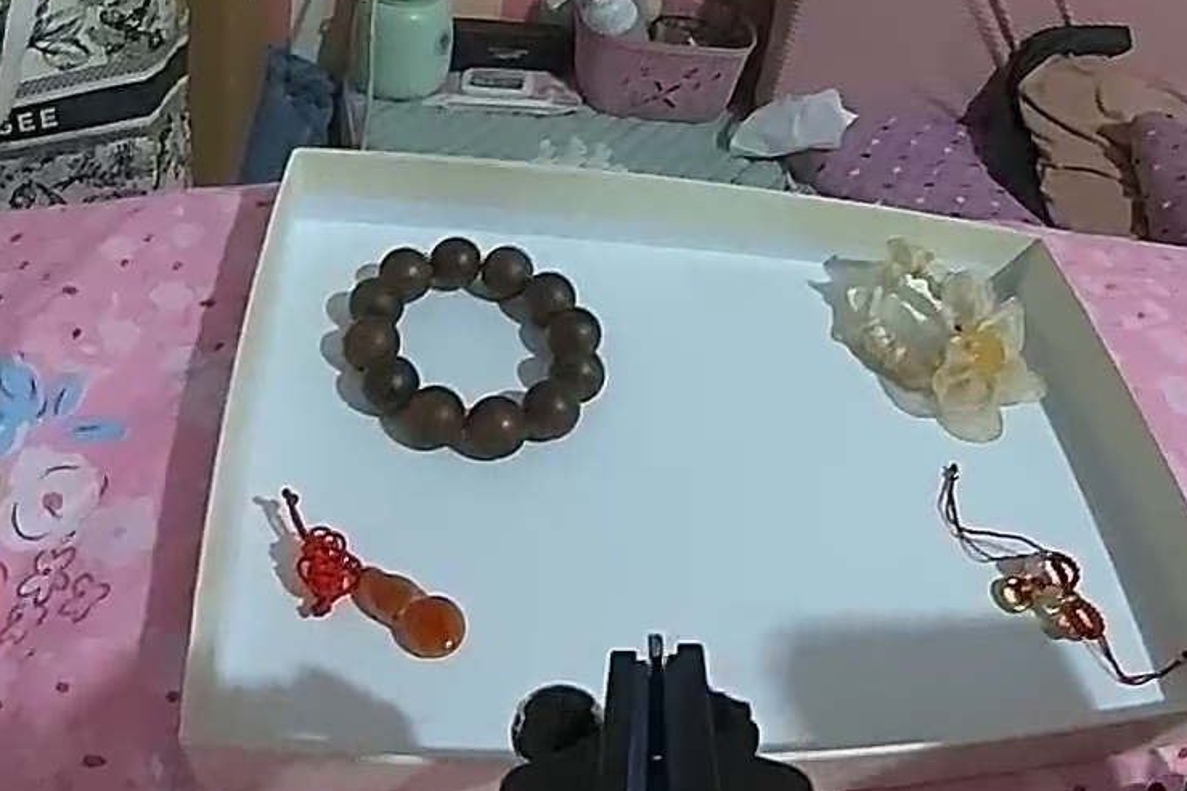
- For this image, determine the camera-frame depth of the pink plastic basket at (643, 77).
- 1041 millimetres
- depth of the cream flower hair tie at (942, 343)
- 377 millimetres
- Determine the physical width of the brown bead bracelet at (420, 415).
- 87 millimetres
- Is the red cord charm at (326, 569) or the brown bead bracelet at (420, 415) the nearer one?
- the red cord charm
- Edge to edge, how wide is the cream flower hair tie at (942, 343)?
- 83 millimetres
